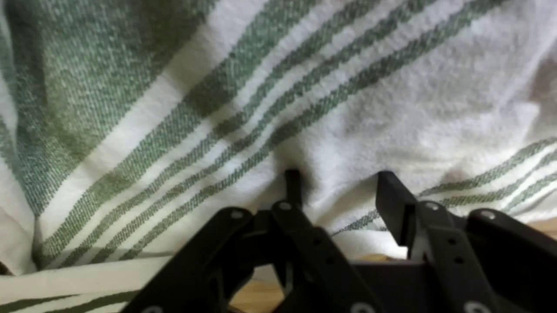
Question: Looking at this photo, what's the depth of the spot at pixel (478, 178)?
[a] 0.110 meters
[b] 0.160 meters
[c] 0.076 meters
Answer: [b] 0.160 meters

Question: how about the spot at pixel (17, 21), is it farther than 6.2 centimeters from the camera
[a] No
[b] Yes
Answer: [b] Yes

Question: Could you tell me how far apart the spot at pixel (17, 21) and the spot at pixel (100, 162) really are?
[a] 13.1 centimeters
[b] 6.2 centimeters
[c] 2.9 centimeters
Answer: [b] 6.2 centimeters

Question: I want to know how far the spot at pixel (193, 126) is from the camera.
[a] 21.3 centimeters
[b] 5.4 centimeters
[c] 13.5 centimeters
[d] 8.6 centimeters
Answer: [c] 13.5 centimeters

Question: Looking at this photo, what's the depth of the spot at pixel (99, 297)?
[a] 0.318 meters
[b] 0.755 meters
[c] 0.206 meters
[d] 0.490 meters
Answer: [c] 0.206 meters

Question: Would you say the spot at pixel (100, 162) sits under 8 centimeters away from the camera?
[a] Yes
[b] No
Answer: [b] No

